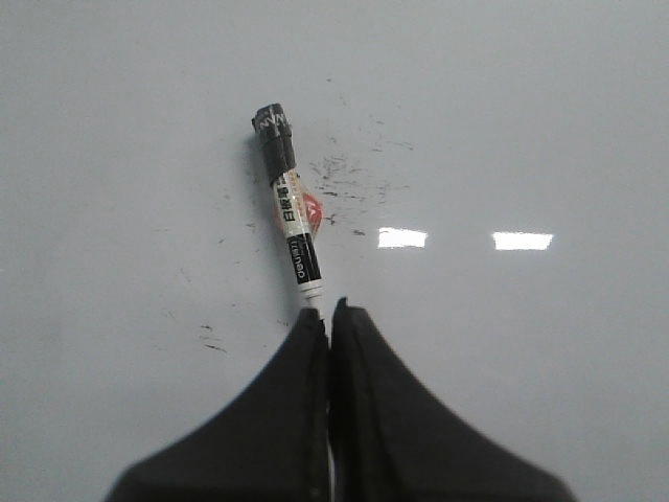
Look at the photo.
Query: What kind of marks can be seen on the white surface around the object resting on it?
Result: The surface bears faint dark smudges and streaks.
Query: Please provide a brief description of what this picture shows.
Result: A black-and-white marker rests against a smudged, glossy white surface, with a small reddish object behind it and the dark gripper tips in the foreground.
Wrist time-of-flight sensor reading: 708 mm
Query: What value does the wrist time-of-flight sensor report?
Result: 708 mm
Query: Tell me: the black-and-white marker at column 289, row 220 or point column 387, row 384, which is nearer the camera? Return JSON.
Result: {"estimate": "point column 387, row 384"}
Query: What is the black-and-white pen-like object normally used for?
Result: It is normally used for writing or drawing.
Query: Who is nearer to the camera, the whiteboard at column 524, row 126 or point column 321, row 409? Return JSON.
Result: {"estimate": "point column 321, row 409"}
